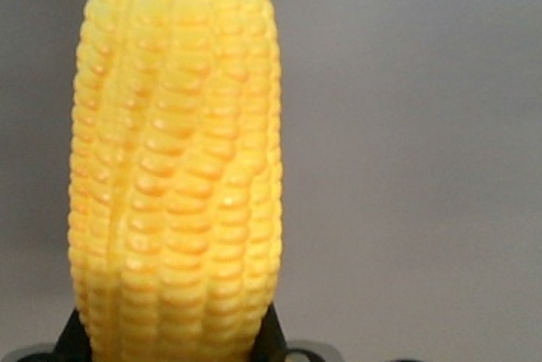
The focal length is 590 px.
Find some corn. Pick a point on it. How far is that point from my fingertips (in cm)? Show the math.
Where the fingertips would meet: at (178, 309), depth: about 16.4 cm
Corn: at (174, 185), depth: about 11.6 cm
Forward = object depth - fingertip depth = 11.6 - 16.4 = -4.8 cm
Right of the fingertips: about 0.2 cm
Down from the fingertips: about -4.2 cm
Straight-line distance = sqrt(forward^2 + right^2 + down^2) = sqrt((-4.8)^2 + 0.2^2 + (-4.2)^2) = 6.4 cm
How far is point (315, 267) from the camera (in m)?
0.315
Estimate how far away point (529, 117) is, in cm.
27.8
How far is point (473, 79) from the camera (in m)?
0.270
